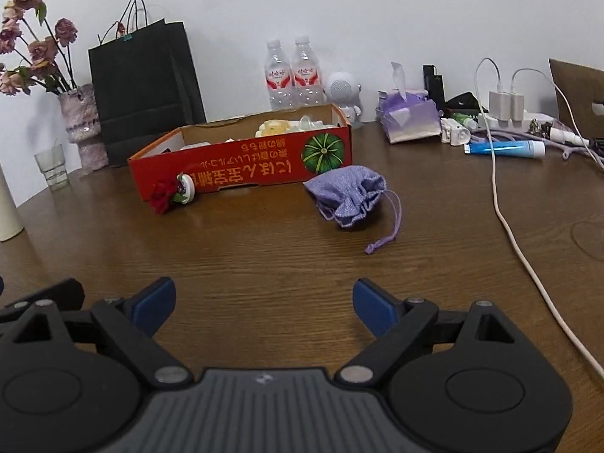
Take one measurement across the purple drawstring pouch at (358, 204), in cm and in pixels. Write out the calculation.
True size ~ 5.7 cm
Edges: (334, 220), (386, 186)
Size in the image = sqrt((386 - 334)**2 + (220 - 186)**2) = 62 px
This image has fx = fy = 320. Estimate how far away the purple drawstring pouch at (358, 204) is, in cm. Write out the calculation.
Depth = focal length * true size / size in the image = 320 * 5.7 / 62 = 29.4 cm
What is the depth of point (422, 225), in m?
0.281
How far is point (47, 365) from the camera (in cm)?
4.9
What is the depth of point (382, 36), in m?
0.635
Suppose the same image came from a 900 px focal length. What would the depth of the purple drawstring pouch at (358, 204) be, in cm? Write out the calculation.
Depth = focal length * true size / size in the image = 900 * 5.7 / 62 = 82.7 cm
